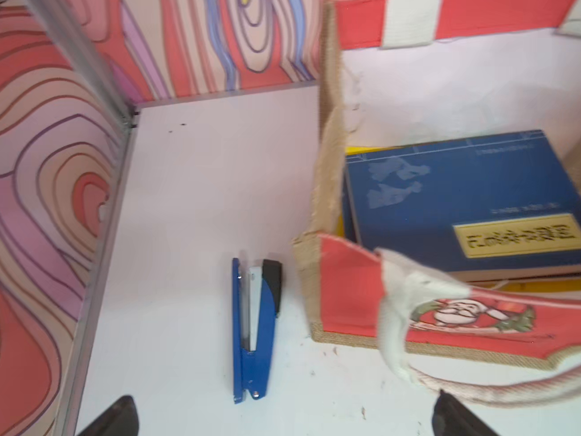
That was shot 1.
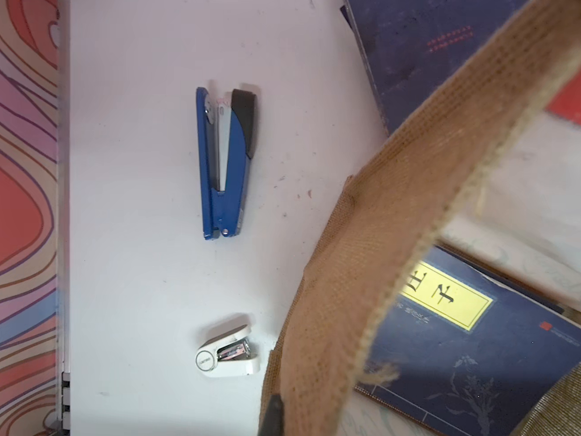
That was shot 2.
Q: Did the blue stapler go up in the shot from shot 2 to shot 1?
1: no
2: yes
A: 1
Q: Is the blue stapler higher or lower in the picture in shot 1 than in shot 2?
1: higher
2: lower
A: 2
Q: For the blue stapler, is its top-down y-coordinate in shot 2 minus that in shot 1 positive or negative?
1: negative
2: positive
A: 1
